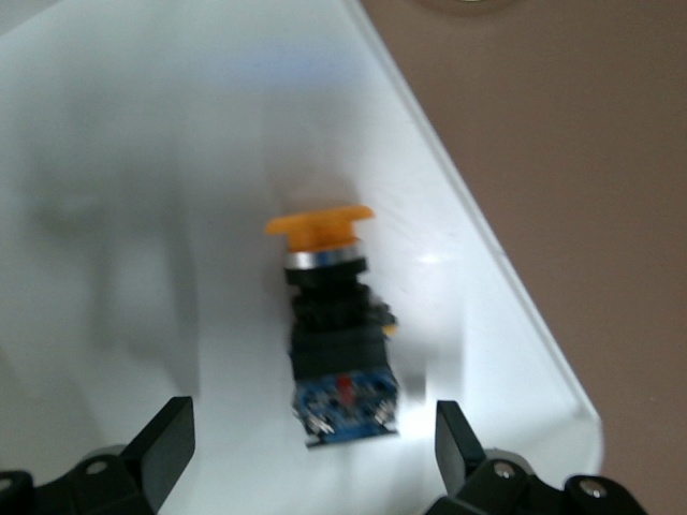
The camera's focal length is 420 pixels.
| point (657, 223) z-depth | 375 mm |
| camera-to-point (72, 262) distance | 161 mm |
| estimated depth of point (424, 241) | 168 mm |
| straight-line distance point (72, 262) to point (424, 241) | 139 mm |
| sensor-to-point (96, 148) distance | 154 mm |
| point (375, 140) observed depth | 164 mm |
| lens-to-point (261, 115) distance | 159 mm |
| viewer distance to point (551, 451) | 166 mm |
